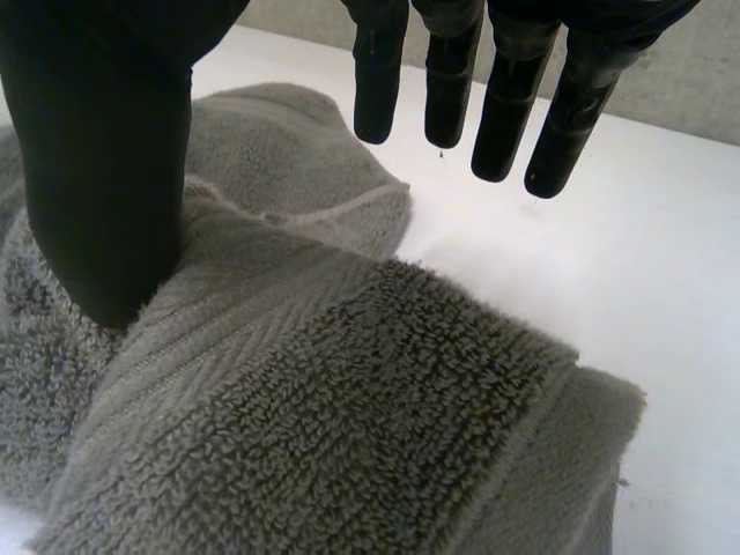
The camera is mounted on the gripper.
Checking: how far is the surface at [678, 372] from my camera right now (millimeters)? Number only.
303
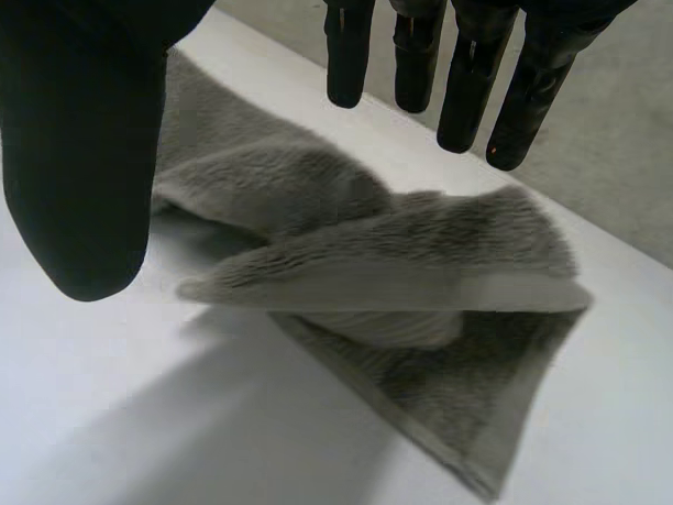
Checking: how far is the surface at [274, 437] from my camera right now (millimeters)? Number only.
243
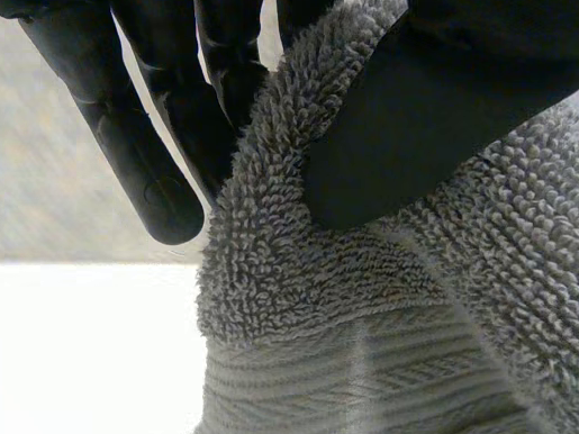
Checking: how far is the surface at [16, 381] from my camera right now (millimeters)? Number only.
380
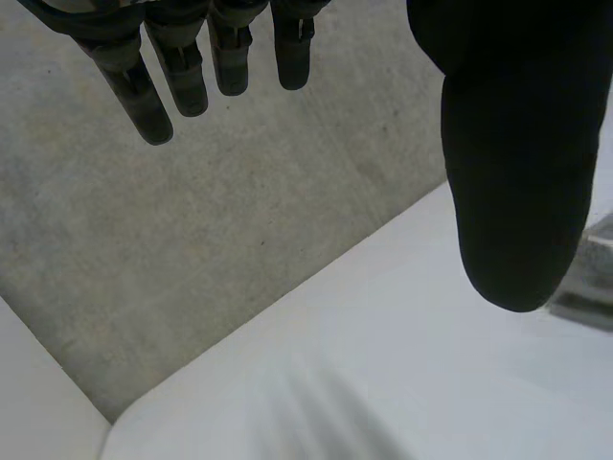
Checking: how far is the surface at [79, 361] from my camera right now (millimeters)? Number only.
578
